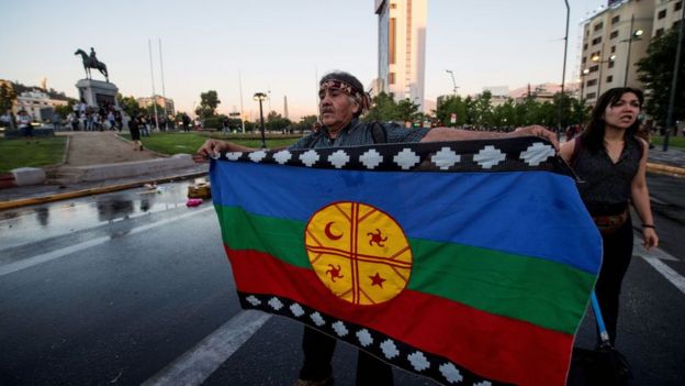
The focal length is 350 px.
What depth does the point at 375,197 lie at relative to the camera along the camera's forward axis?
196cm

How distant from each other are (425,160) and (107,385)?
2698 millimetres

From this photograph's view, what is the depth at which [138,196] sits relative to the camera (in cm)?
1025

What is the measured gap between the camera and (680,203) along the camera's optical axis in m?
8.43

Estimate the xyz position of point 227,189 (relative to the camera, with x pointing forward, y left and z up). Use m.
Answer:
(2.64, 0.86, 0.02)

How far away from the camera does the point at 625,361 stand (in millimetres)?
2467

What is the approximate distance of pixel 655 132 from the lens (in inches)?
2245

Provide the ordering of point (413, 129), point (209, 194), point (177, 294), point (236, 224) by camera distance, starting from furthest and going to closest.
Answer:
point (209, 194)
point (177, 294)
point (236, 224)
point (413, 129)

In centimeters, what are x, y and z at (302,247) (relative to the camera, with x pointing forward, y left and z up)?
(232, 26, -36)

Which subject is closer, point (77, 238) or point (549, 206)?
point (549, 206)

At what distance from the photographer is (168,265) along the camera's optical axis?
15.8 ft

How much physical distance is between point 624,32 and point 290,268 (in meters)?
97.4

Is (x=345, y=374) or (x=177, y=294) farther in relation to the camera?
(x=177, y=294)

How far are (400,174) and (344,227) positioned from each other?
0.48m

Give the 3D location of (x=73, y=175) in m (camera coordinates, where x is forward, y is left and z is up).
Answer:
(12.98, 9.97, 0.65)

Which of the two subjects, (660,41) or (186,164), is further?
(660,41)

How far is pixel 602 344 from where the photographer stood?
6.74 ft

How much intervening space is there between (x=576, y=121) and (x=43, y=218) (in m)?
71.8

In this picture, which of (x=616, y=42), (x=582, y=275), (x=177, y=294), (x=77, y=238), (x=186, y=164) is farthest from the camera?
(x=616, y=42)

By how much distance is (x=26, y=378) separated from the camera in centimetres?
258

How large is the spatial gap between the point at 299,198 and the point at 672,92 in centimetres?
2870

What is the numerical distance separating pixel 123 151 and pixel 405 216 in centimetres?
2118

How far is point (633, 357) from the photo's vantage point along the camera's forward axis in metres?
2.77
